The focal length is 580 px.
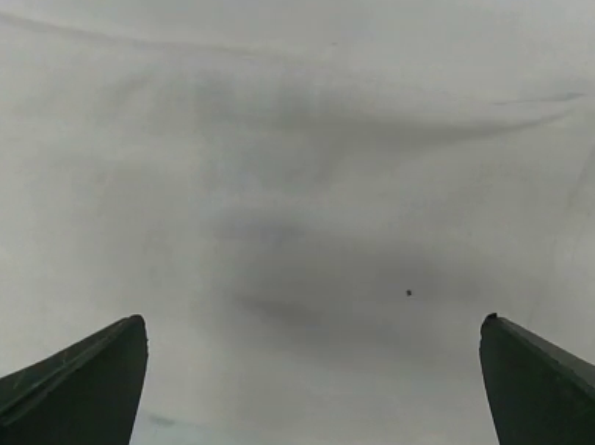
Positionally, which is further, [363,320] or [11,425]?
[363,320]

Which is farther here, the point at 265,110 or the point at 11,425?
the point at 265,110

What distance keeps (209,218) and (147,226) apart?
0.77 inches

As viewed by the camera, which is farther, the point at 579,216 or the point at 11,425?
the point at 579,216

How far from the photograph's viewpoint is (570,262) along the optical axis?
0.170 metres

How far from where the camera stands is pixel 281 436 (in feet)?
0.645

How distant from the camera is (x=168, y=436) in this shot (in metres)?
0.201

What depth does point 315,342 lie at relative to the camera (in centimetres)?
18.5

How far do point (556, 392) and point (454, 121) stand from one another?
0.279 feet

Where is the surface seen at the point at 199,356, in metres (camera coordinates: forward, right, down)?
(0.190, -0.033, 0.044)

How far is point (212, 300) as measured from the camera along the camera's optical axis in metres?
0.184

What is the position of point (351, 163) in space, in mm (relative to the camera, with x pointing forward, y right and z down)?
(167, 16, -17)

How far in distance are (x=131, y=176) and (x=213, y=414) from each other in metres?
0.085

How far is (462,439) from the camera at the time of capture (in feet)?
0.626

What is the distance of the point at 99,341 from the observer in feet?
0.403

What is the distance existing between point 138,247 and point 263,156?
49 millimetres

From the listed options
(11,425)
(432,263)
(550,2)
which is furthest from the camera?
(432,263)

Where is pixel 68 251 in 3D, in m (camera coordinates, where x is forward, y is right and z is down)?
(0.183, -0.072, 0.009)

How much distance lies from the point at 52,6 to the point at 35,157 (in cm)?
4.3

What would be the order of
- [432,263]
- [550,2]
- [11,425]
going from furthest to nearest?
[432,263] → [550,2] → [11,425]

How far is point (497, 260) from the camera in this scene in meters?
0.172

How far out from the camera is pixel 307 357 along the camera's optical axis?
18.7 centimetres

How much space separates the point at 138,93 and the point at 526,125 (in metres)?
0.109
